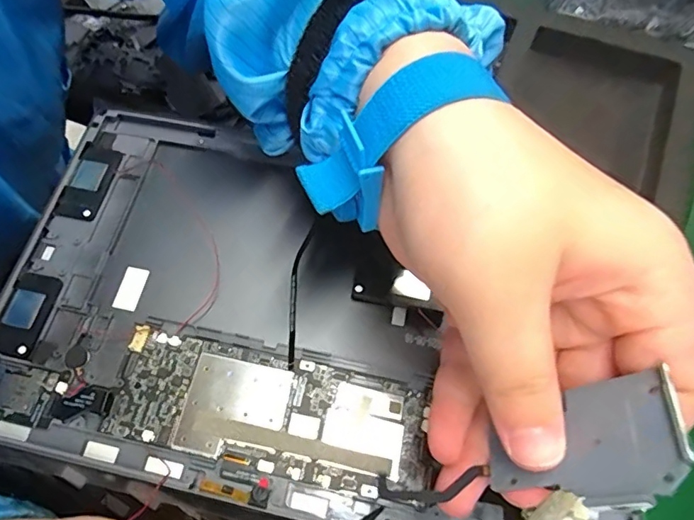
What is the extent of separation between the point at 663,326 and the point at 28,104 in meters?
0.285

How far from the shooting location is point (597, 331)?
15.3 centimetres

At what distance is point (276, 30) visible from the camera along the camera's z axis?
0.205 metres

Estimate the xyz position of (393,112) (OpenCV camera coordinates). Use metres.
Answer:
(0.013, -0.043, 0.157)

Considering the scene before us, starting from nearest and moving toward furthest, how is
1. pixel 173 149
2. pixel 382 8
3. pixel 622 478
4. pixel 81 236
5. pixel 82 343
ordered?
pixel 622 478
pixel 382 8
pixel 82 343
pixel 81 236
pixel 173 149

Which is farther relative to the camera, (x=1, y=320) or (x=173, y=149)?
(x=173, y=149)

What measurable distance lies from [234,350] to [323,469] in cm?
5.9

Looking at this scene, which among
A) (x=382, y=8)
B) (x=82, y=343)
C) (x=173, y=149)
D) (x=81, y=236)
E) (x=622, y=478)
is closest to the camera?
(x=622, y=478)

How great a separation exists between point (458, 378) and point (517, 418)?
3.0 cm

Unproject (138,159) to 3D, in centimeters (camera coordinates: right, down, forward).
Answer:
(-10.4, -4.9, 24.7)

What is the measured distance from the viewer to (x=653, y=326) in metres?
0.137

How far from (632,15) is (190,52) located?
350mm

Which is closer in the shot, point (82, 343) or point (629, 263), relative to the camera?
point (629, 263)

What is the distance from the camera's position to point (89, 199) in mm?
233

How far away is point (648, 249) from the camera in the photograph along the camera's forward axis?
0.137 meters

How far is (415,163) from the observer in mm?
149

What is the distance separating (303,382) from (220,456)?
42mm

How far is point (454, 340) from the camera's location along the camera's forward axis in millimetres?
174

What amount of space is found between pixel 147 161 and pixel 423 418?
0.177 metres

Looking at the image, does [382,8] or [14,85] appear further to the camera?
[14,85]

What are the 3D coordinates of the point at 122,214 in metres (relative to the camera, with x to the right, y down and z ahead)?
(-0.107, -0.022, 0.233)

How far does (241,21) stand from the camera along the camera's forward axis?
19.1 cm

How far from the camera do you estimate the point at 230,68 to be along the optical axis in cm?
19.9
